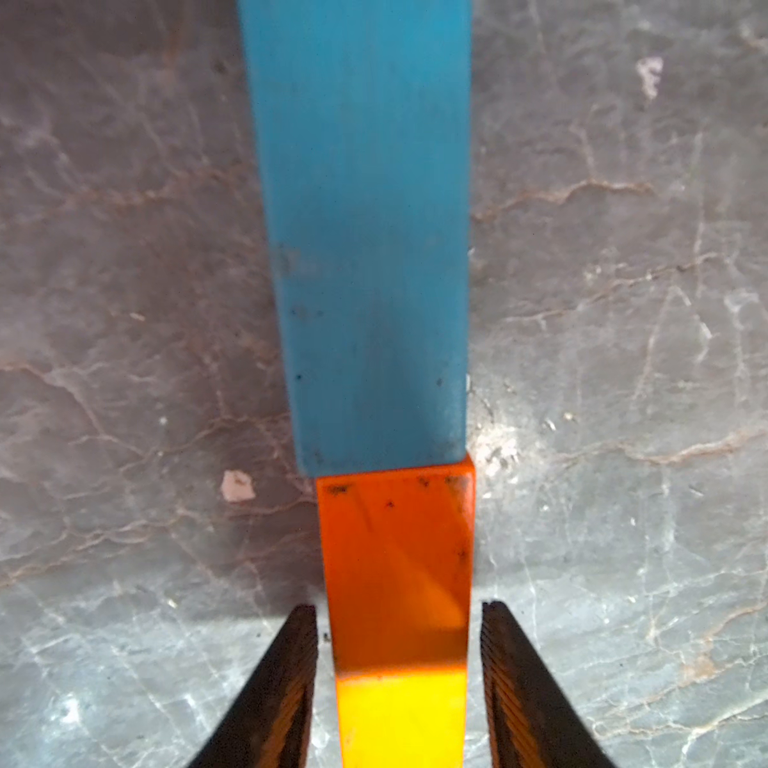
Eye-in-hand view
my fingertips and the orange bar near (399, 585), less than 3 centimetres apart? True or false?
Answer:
true
